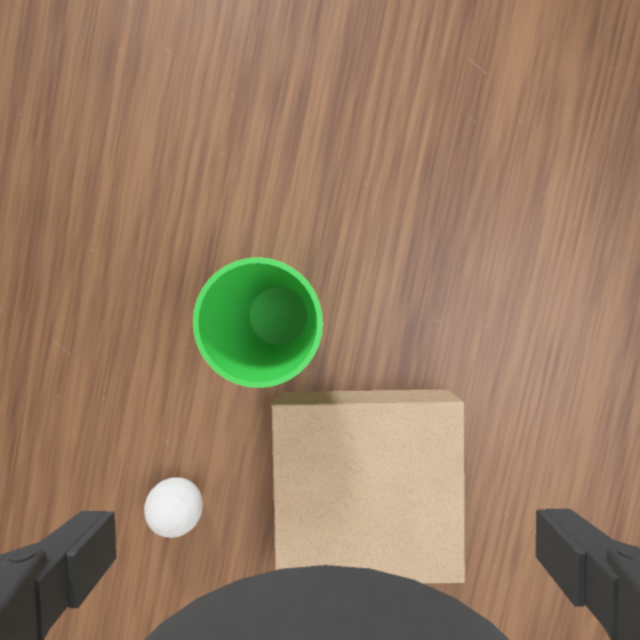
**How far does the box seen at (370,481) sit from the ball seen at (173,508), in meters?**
Around 0.145 meters, point to point.

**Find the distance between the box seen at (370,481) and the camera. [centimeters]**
33.6 centimeters from the camera.

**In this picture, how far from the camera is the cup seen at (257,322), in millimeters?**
Depth: 377 millimeters.

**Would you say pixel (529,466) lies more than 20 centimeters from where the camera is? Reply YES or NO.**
YES.

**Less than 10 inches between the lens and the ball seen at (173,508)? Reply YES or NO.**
NO.

